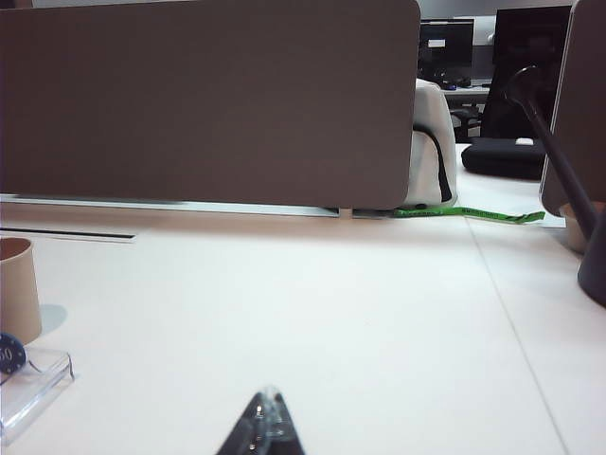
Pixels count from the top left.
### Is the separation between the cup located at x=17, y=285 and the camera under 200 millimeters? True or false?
False.

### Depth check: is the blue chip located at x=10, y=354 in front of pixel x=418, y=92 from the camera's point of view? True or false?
True.

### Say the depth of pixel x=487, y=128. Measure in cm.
282.7 centimeters from the camera.

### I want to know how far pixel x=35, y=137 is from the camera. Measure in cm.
Estimated at 77.0 centimeters.

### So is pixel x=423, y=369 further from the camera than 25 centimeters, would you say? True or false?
True.

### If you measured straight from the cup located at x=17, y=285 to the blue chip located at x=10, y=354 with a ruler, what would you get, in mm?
roughly 72 millimeters

